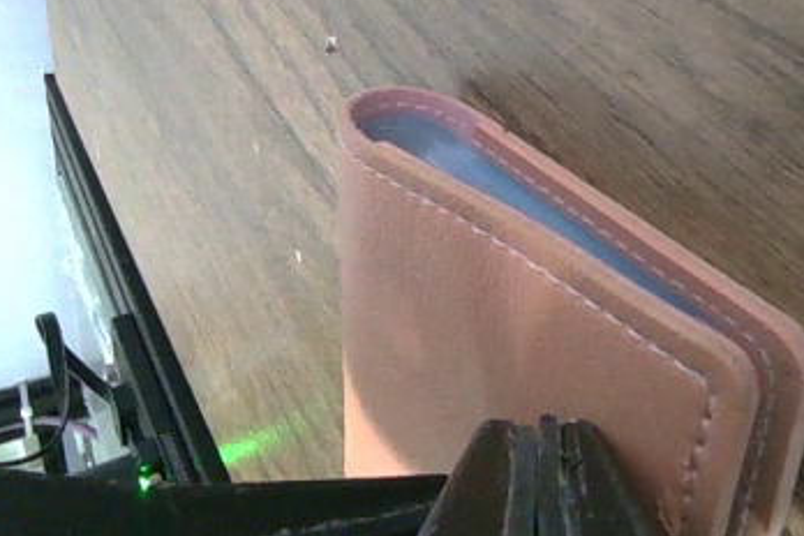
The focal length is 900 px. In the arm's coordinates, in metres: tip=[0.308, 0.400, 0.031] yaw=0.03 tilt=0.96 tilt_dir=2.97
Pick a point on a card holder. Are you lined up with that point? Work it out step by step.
Card holder: at (514, 296)
Spot straight below the gripper: (668, 415)
Error right in the image ≈ -0.008 m
Error up in the image ≈ 0.016 m
Image right, in the arm's axes = (cos(yaw), sin(yaw)) = (cos(0.03), sin(0.03)) = (1.000, 0.030)
Image up, in the arm's axes = (-sin(yaw), cos(yaw)) = (-0.030, 1.000)
Move = error right × image right + error up × image up = -0.008 × (1.000, 0.030) + 0.016 × (-0.030, 1.000) = (-0.008, 0.016) m
Goal = tip + move = (0.308, 0.400) + (-0.008, 0.016) = (0.300, 0.416) m
Length of the move = √((-0.008)² + 0.016²) = 0.018 m
Lined up (within 0.02 m)? 0.018 < 0.02, so yes
